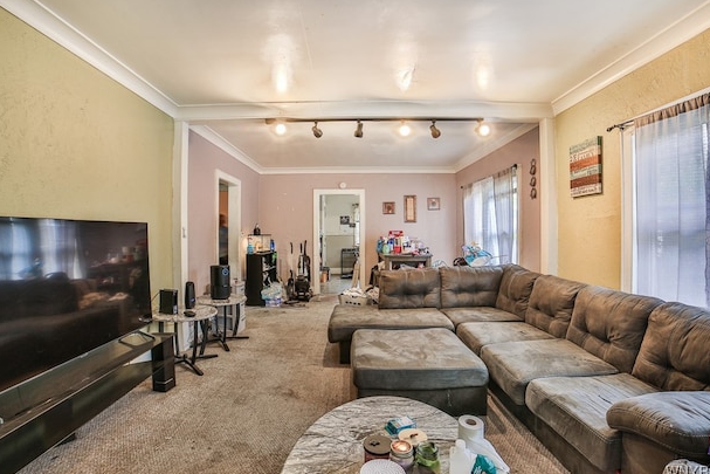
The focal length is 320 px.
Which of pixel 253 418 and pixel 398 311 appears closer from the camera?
pixel 253 418

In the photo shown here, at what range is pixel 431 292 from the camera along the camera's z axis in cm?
346

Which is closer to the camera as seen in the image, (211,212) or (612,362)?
(612,362)

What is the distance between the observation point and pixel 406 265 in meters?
5.71

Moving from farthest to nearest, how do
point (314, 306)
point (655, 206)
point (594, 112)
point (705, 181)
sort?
point (314, 306) → point (594, 112) → point (655, 206) → point (705, 181)

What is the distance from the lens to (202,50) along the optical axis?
2260 millimetres

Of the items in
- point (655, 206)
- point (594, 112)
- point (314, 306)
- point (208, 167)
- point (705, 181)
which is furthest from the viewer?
point (314, 306)

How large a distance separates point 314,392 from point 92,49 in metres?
2.93

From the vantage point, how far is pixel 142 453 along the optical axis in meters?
1.82

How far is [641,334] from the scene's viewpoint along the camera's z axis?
188cm

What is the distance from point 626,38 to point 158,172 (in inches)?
153

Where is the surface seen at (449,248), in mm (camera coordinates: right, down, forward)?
(1918, 235, 6364)

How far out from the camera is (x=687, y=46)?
76.5 inches

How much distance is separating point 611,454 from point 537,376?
1.73 feet

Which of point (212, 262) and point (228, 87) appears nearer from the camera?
point (228, 87)

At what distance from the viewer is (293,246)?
643 cm

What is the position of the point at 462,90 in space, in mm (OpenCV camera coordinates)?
(987, -1339, 2875)

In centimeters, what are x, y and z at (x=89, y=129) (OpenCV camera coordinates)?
(-188, -76, 228)

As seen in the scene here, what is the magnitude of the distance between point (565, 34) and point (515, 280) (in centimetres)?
208

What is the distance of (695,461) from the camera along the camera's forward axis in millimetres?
1107

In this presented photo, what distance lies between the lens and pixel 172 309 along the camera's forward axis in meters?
2.84

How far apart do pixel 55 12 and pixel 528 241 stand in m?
4.45

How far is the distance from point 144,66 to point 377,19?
188 centimetres
